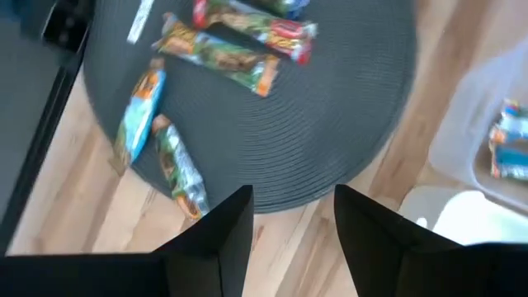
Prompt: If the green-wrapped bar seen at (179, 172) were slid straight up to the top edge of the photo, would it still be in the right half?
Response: no

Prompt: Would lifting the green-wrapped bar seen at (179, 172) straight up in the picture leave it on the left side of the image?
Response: yes

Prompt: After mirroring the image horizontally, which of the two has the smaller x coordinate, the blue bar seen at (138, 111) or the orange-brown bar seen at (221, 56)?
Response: the orange-brown bar

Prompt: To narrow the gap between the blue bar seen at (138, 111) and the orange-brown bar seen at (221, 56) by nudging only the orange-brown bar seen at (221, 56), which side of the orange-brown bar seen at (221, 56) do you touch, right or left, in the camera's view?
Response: right

